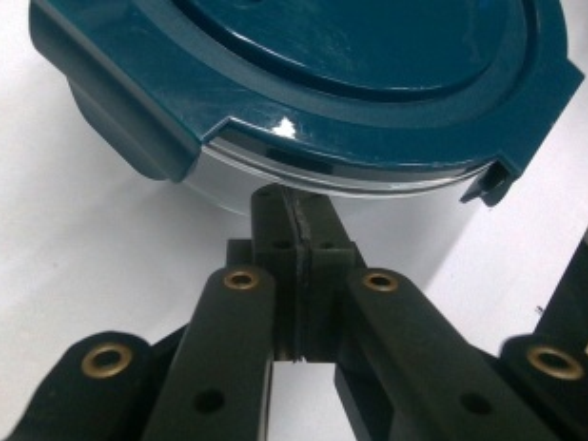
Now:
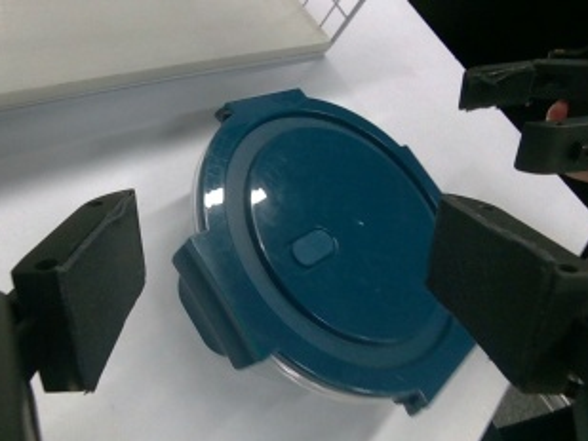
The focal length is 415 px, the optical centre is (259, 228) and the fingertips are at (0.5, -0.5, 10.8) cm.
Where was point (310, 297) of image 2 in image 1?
[272, 40]
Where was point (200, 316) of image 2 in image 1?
[103, 119]
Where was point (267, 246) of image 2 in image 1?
out of view
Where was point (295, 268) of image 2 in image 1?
[240, 4]
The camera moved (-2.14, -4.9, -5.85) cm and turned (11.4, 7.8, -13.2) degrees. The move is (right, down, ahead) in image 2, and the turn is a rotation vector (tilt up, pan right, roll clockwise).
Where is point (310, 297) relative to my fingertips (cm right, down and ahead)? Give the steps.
Same point in image 1: (272, 40)
Lens distortion: small
Corrected for the turn = (272, 40) rotated by (-11.4, -7.8, 13.2) degrees = (247, 133)
Parallax in y = 133 - 297 = -164 px
Pixels from centre = 133 - 228 = -95 px
Depth = (focal length * move down - pixels from centre * move ahead) / parallax = (415 * (-4.9) - (-95) * (-5.85)) / (-164) = (-2033.5 - 555.75) / (-164) = -2589.25 / (-164) = 15.8 cm
Right of the camera = (x - centre x) * depth / focal length = (310 - 259) * 15.8 / 415 = 1.9 cm
Down from the camera = (y - centre y) * depth / focal length = (297 - 228) * 15.8 / 415 = 2.6 cm
Offset = (right, down, depth) - fingertips = (1.9, 2.6, 15.8) - (0.5, -0.5, 10.8) = (1.4, 3.1, 5.0) cm
Is that point where the fingertips would close? no
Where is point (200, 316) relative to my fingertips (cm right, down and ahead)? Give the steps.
Same point in image 1: (103, 119)
Lens distortion: small
Corrected for the turn = (103, 119) rotated by (-11.4, -7.8, 13.2) degrees = (64, 160)
Parallax in y = 160 - 316 = -156 px
Pixels from centre = 160 - 228 = -68 px
Depth = (focal length * move down - pixels from centre * move ahead) / parallax = (415 * (-4.9) - (-68) * (-5.85)) / (-156) = (-2033.5 - 397.8) / (-156) = -2431.3 / (-156) = 15.6 cm
Right of the camera = (x - centre x) * depth / focal length = (200 - 259) * 15.6 / 415 = -2.2 cm
Down from the camera = (y - centre y) * depth / focal length = (316 - 228) * 15.6 / 415 = 3.3 cm
Offset = (right, down, depth) - fingertips = (-2.2, 3.3, 15.6) - (0.5, -0.5, 10.8) = (-2.7, 3.8, 4.8) cm
Is that point where the fingertips would close? no
